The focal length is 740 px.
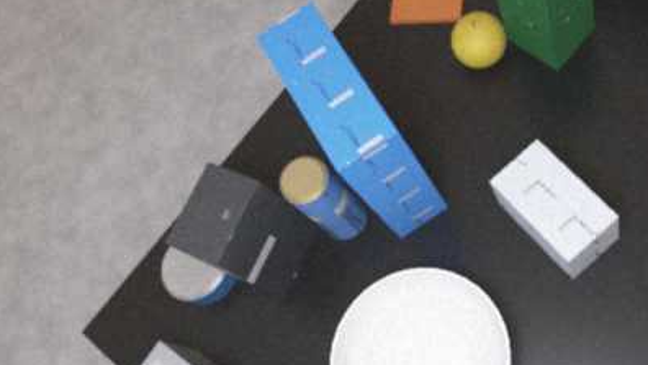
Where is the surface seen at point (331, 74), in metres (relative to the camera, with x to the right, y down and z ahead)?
(0.009, -0.102, 0.720)

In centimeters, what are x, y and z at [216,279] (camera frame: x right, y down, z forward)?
(-12.0, 11.2, 88.9)

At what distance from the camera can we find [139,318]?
0.95 meters

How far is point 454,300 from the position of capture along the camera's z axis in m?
0.79

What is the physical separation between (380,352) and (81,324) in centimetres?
116.4

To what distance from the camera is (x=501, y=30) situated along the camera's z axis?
858 millimetres

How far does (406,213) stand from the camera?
81.4 cm

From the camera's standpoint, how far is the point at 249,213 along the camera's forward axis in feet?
2.53

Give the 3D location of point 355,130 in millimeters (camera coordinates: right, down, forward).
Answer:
(31, -48, 688)

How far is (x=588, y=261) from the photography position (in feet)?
2.46

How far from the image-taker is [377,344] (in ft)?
2.67

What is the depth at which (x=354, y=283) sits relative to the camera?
86.1 cm

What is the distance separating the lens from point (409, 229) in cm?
85.2
